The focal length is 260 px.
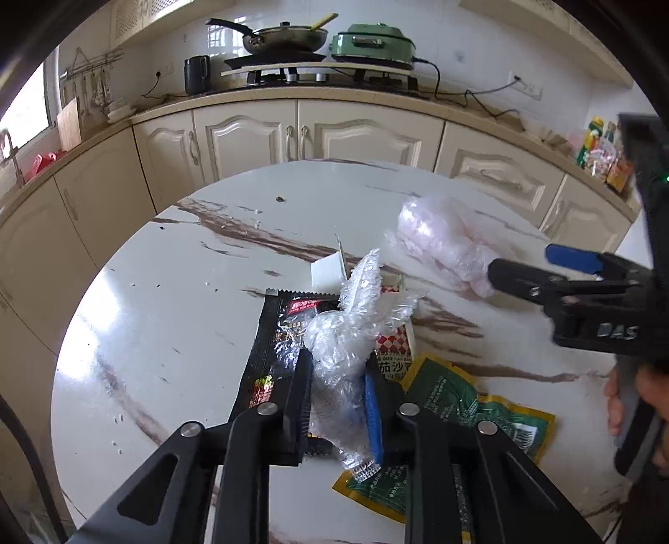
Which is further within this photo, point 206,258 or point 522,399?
point 206,258

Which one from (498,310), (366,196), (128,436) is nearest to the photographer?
(128,436)

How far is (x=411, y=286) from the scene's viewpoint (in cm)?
15.0

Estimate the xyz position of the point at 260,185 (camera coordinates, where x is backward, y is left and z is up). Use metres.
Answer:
(-0.229, 0.070, 0.100)

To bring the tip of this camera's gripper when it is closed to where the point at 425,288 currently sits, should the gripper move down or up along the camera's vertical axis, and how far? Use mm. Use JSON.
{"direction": "up", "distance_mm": 37}

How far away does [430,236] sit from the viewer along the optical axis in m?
0.18

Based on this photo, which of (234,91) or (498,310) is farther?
(234,91)

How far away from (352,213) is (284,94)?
0.54 metres

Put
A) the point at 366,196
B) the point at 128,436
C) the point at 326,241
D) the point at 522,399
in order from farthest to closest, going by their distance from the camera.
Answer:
the point at 366,196, the point at 326,241, the point at 522,399, the point at 128,436

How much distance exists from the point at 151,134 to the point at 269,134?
489 millimetres

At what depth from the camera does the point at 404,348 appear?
0.12 metres

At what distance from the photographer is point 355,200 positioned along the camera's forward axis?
0.21m

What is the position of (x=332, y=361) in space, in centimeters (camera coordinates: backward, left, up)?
(-10.6, 0.1, -2.8)

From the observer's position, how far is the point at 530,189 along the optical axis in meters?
0.51

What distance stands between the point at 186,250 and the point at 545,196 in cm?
77.2

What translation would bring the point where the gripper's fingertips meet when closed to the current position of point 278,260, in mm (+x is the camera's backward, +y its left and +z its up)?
(-29, 35, 55)

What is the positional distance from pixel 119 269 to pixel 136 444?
0.13 m

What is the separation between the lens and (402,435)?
70mm

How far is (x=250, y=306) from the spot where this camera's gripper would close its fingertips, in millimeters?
52

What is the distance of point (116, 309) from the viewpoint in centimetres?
12.6

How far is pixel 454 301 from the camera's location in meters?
0.14

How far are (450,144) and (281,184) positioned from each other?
48.8 centimetres

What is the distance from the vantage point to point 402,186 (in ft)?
0.79

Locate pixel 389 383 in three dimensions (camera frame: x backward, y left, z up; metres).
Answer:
(-0.094, -0.020, -0.034)

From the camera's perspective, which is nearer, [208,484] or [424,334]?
[208,484]

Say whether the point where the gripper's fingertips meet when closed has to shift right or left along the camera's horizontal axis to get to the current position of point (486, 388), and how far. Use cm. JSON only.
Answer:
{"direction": "right", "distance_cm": 7.2}

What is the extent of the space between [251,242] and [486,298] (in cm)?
15.6
